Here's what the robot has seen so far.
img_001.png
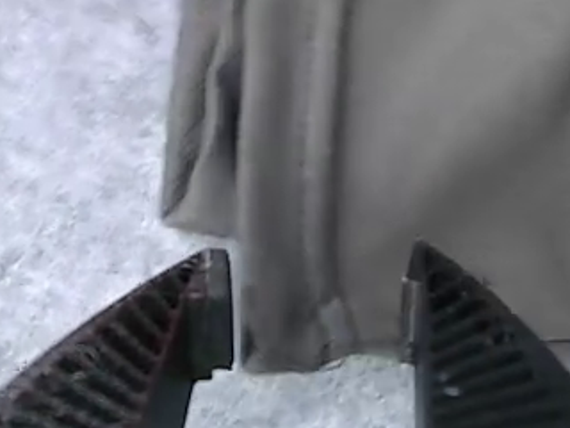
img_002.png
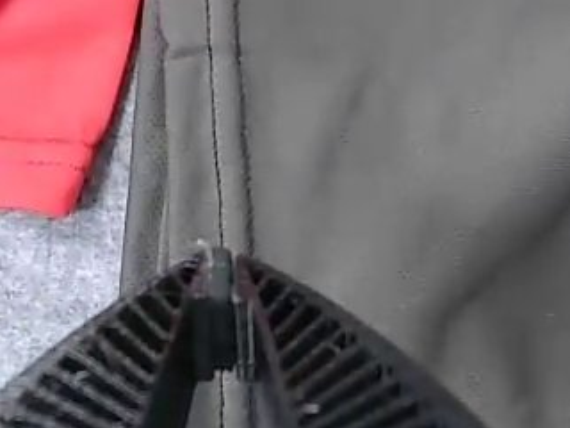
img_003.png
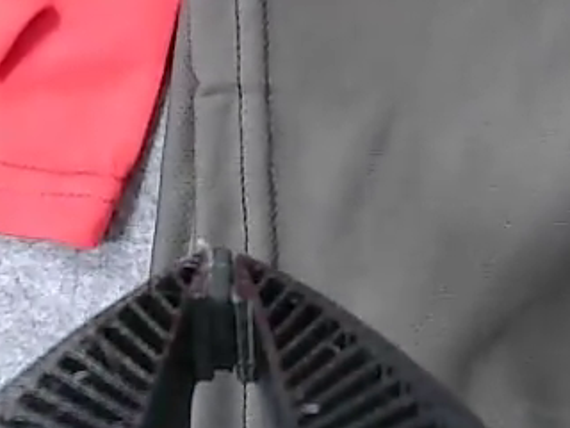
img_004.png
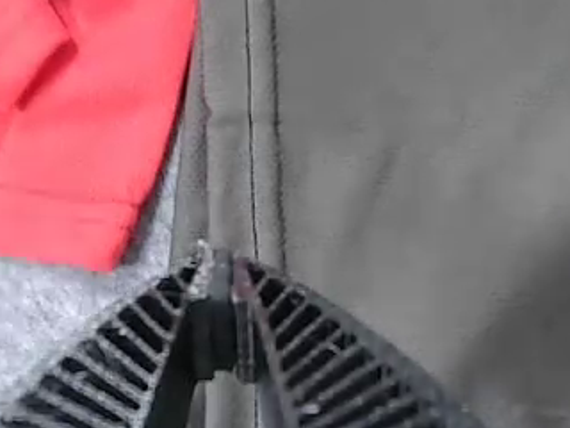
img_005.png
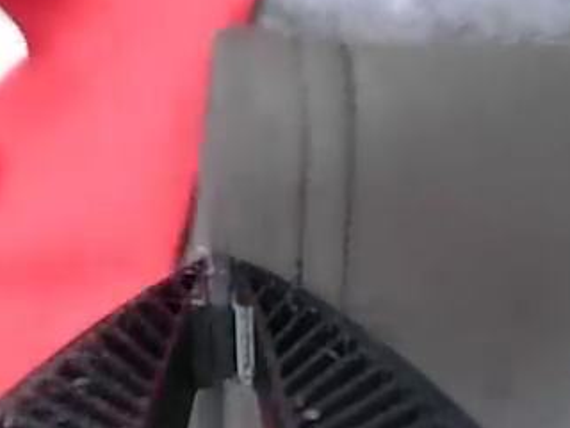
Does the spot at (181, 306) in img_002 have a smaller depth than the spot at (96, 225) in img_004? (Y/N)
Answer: Y
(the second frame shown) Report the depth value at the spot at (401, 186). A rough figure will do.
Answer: 186 millimetres
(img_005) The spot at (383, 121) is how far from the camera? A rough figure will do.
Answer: 115 millimetres
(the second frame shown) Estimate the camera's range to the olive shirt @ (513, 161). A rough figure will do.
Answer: 183 millimetres
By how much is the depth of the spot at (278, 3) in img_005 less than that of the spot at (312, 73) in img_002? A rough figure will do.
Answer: 70 millimetres
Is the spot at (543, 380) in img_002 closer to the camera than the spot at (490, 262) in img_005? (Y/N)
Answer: N
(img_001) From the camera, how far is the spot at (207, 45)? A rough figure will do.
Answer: 152 millimetres
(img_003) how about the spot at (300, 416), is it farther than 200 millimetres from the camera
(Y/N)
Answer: N
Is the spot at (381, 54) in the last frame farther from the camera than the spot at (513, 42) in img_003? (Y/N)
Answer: N
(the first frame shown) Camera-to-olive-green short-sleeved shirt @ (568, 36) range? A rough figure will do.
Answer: 143 millimetres
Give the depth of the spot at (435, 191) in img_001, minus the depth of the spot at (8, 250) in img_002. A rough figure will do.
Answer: -44 millimetres
